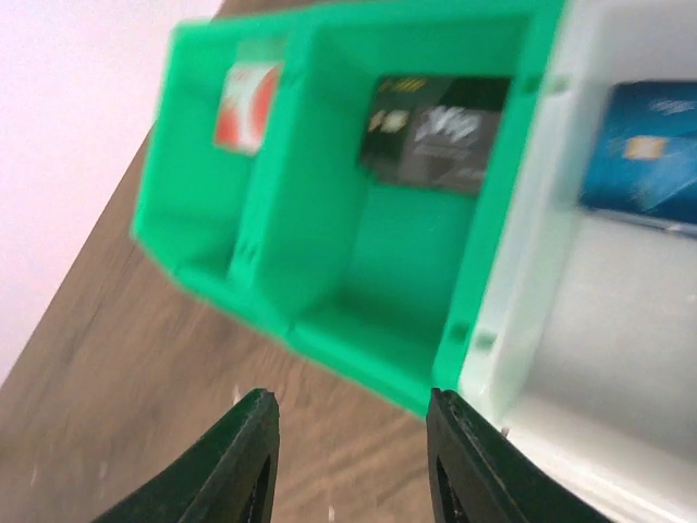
> If the image were flipped top-to-bottom, would the black card seen at (431, 128) lie to the right or left of the blue credit card seen at (643, 169)?
A. right
B. left
B.
> If I put my fingers on the right side of the blue credit card seen at (643, 169), from the camera's view, are they between the blue credit card seen at (643, 169) and the black card seen at (431, 128)?
A. no
B. yes
A.
